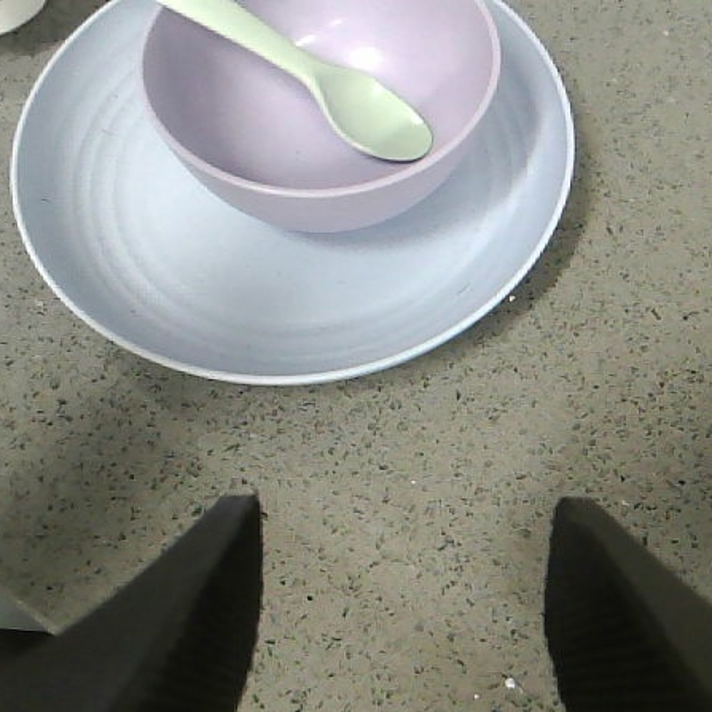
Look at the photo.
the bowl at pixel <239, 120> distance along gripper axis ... 9.6 inches.
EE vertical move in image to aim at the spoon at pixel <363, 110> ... Up.
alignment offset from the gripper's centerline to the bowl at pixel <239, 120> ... Left 2.7 inches, up 1.8 inches.
